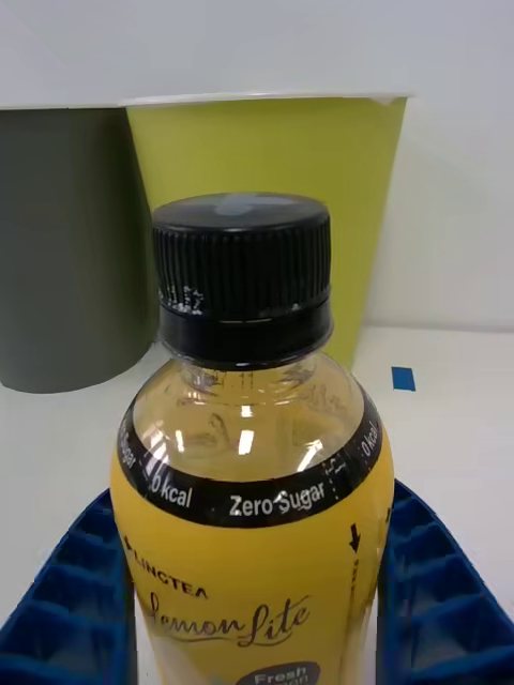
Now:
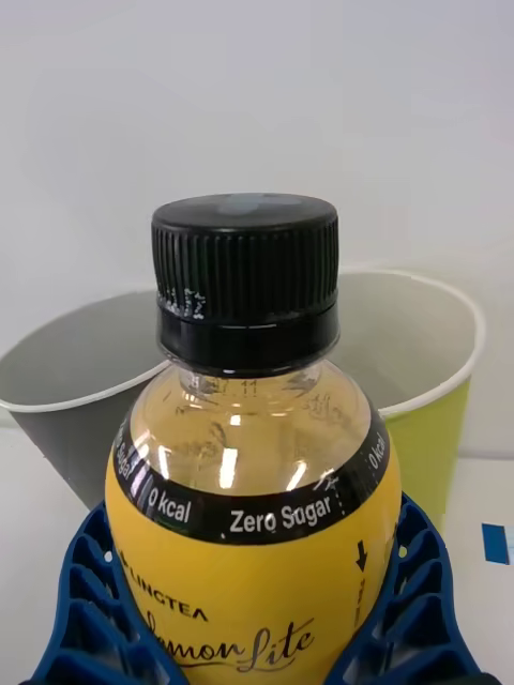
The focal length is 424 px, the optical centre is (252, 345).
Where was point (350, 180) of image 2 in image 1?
out of view
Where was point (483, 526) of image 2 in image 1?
[392, 368]
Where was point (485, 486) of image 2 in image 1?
[396, 344]
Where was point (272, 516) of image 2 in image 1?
moved
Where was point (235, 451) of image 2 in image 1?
moved
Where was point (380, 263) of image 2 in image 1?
[316, 88]
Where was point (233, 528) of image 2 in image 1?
moved
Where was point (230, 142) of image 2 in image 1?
out of view
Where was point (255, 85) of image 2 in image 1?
out of view
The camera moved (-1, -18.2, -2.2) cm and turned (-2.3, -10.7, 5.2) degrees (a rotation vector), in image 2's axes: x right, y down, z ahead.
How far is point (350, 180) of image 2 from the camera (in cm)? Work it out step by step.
Match in image 1: out of view, so can't triangulate
Depth by eye ~ 34.3 cm
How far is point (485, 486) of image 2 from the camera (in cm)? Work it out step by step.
Match in image 1: (396, 344)
Lens distortion: small
Without the rotation = (396, 344) rotated by (2.3, 10.7, -5.2) degrees = (490, 308)
Parallax in y = 308 - 486 = -178 px
Pixels from centre = 308 - 345 = -37 px
Depth = (focal length * move down - pixels from centre * move ahead) / parallax = (424 * (-18.2) - (-37) * (-2.2)) / (-178) = (-7716.8 - 81.4) / (-178) = -7798.2 / (-178) = 43.8 cm
